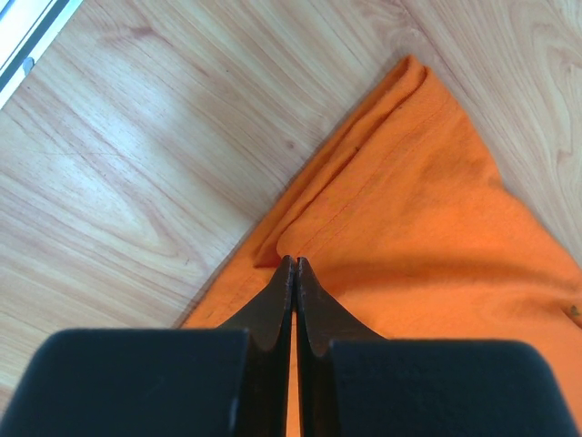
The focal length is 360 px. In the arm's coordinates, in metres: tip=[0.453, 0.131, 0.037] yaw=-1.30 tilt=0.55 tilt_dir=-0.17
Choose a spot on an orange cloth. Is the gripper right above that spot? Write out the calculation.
Orange cloth: at (406, 225)
Where the gripper would land: (286, 253)
Error right in the image: about 0.061 m
Error up in the image: about 0.008 m
Image right, in the arm's axes = (cos(yaw), sin(yaw)) = (cos(-1.30), sin(-1.30)) = (0.267, -0.964)
Image up, in the arm's axes = (-sin(yaw), cos(yaw)) = (0.964, 0.267)
Move = error right * image right + error up * image up = 0.061 * (0.267, -0.964) + 0.008 * (0.964, 0.267) = (0.024, -0.057) m
New position = tip + move = (0.453, 0.131) + (0.024, -0.057) = (0.477, 0.074) m
Distance to move = sqrt(0.024^2 + (-0.057)^2) = 0.062 m
Lined up (within 0.02 m)? 0.062 >= 0.02, so no
